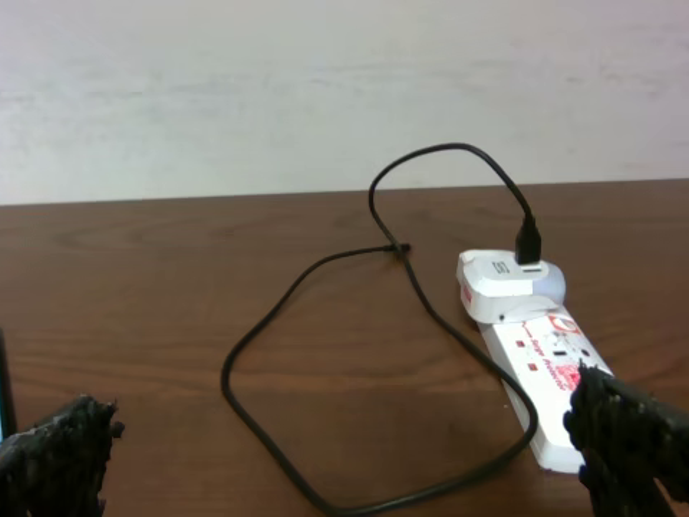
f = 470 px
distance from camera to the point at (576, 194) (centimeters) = 58.6
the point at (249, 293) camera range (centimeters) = 42.6
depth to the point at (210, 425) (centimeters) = 29.9
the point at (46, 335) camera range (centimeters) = 38.2
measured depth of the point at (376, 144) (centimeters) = 58.5
